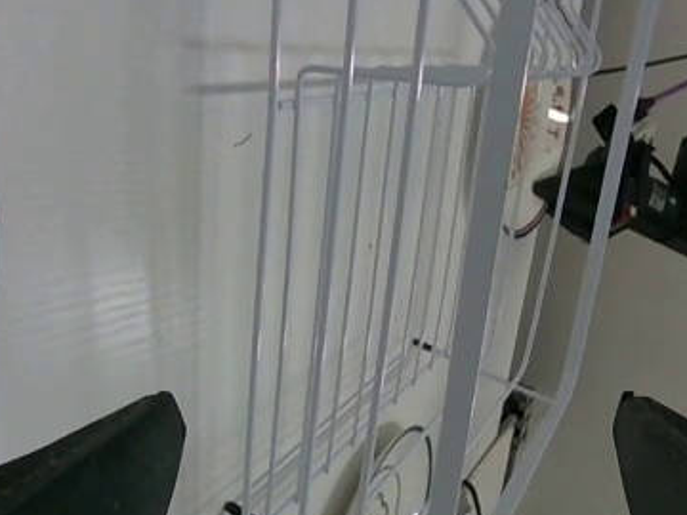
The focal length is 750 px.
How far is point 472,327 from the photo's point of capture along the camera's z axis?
9.32 inches

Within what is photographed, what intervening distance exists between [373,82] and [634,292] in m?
0.789

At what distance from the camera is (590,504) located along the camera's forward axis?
1122 mm

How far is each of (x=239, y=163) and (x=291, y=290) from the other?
0.263 ft

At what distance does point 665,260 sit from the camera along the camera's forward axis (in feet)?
3.347

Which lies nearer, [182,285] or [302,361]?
[182,285]

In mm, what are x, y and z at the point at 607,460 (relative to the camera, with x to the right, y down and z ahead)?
(407, 313, 1097)

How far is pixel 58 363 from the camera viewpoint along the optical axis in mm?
239

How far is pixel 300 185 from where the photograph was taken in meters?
0.350

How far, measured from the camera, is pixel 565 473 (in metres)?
1.134

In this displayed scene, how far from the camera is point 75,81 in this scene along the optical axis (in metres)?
0.223

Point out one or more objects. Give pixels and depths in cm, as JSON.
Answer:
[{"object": "dish rack", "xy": [439, 241], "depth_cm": 54.5}]

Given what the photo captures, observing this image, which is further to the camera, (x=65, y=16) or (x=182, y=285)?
(x=182, y=285)

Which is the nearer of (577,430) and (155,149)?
(155,149)

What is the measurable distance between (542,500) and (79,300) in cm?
107.3

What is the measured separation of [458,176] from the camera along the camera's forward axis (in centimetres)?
55.4

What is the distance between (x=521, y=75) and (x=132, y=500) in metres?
0.153

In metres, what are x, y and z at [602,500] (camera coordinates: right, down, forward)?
(0.405, 0.381, 1.112)
